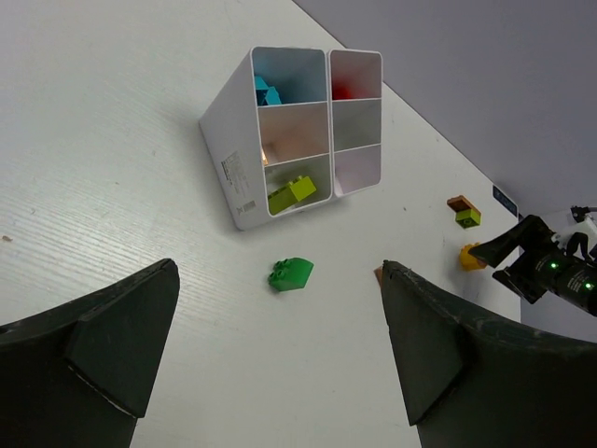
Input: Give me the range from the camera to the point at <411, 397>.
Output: 11.0cm
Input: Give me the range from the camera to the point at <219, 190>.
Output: 42.1cm
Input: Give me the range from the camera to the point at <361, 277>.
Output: 52.0cm
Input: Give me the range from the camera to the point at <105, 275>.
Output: 33.4cm
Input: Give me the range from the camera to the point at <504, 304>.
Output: 73.2cm
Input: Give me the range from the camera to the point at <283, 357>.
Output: 42.0cm
